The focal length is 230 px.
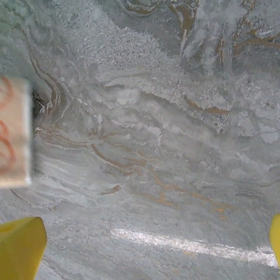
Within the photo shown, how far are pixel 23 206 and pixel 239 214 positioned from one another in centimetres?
24.0

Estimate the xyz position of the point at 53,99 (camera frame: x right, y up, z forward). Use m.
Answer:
(-0.094, 0.044, 0.256)

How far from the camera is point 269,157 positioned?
0.164 meters

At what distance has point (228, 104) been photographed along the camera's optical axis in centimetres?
17.6

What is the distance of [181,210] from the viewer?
0.194 metres

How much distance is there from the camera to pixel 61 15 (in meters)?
0.250

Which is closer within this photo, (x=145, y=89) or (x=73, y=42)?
(x=145, y=89)

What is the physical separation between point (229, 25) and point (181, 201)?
150 millimetres

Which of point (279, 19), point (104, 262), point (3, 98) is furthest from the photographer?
point (3, 98)

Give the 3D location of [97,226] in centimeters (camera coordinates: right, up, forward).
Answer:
(-4.2, -8.7, 23.2)

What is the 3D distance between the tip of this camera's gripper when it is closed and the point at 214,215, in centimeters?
10.7

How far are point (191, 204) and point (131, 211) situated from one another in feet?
0.191

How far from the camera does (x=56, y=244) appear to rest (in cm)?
25.6

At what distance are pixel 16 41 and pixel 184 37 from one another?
0.207 metres

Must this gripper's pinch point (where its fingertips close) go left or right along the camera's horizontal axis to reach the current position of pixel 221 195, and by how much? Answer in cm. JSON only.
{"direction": "right", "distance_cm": 5.9}

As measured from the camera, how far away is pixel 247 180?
0.171m

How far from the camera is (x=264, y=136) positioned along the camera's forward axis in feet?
0.541

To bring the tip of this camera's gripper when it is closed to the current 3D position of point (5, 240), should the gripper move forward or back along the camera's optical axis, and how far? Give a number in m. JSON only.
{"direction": "back", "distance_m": 0.018}

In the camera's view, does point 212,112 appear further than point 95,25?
No

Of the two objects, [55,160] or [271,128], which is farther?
[55,160]

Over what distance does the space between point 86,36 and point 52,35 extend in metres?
0.048

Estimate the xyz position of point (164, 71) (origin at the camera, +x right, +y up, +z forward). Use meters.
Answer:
(0.021, 0.060, 0.200)

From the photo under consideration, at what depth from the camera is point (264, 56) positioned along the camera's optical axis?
16.4cm

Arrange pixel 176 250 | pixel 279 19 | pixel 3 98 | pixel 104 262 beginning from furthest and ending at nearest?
pixel 3 98 > pixel 104 262 > pixel 176 250 > pixel 279 19

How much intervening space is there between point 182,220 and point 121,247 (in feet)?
0.228

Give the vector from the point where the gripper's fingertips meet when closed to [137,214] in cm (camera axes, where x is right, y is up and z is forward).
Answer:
(-1.0, -3.4, 12.0)

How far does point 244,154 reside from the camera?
171mm
